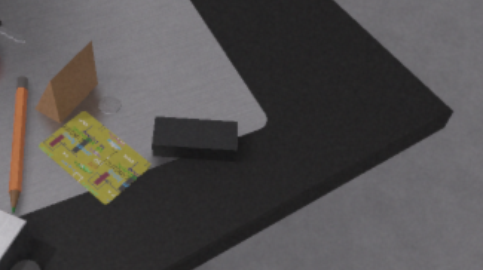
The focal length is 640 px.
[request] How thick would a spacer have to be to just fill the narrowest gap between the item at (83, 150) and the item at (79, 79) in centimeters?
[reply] 0.5 cm
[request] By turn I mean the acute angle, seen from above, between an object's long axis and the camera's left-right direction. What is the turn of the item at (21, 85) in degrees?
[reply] 81°
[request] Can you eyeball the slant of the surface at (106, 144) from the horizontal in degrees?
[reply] 0°
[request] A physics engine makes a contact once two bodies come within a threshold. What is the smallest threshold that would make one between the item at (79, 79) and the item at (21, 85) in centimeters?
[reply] 0.8 cm
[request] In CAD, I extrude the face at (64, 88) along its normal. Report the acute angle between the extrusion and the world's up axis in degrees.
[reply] 90°
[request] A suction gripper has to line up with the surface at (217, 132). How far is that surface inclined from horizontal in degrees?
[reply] 0°
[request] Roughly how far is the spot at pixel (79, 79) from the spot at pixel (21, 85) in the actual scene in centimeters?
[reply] 5.9 cm
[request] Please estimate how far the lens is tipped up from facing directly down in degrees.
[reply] 36°
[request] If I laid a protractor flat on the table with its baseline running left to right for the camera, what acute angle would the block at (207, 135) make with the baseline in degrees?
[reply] 1°
